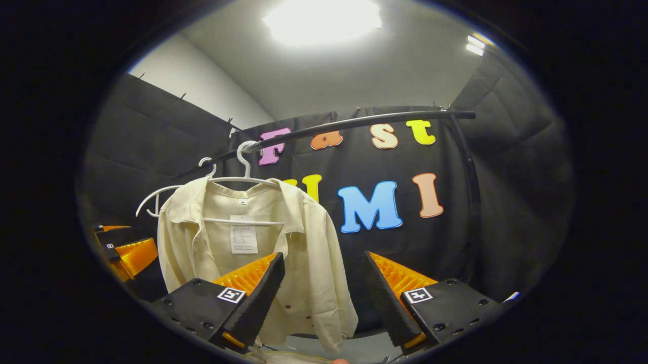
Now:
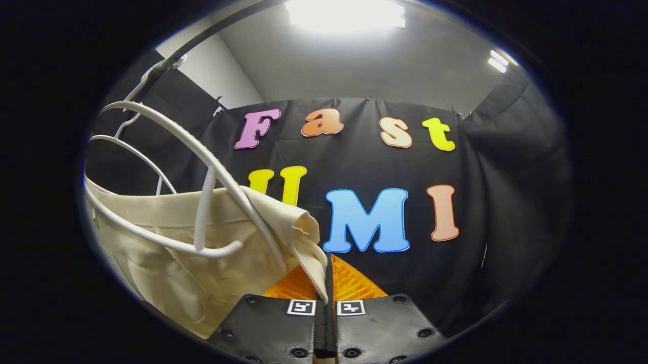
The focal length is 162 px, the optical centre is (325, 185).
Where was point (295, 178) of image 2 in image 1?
[314, 184]
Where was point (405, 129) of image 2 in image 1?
[391, 132]
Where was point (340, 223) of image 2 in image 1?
[350, 211]
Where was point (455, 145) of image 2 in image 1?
[436, 138]
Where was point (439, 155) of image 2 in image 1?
[422, 149]
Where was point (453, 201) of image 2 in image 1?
[436, 185]
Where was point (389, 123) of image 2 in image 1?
[378, 129]
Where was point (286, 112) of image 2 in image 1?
[295, 129]
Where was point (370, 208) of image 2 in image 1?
[370, 198]
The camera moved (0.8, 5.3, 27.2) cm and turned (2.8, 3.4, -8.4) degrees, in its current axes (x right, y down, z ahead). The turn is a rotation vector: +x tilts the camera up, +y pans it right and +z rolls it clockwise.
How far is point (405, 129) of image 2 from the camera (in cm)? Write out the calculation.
In image 1: (391, 132)
Lens distortion: too large to triangulate
Depth by eye ≈ 75.9 cm
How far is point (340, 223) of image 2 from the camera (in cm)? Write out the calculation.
In image 1: (350, 211)
Lens distortion: small
Corrected for the turn = (350, 211) rotated by (-2.8, -3.4, 8.4) degrees = (336, 222)
Parallax in x = 336 - 340 = -4 px, too small to triangulate
Depth by eye ≈ 61.3 cm
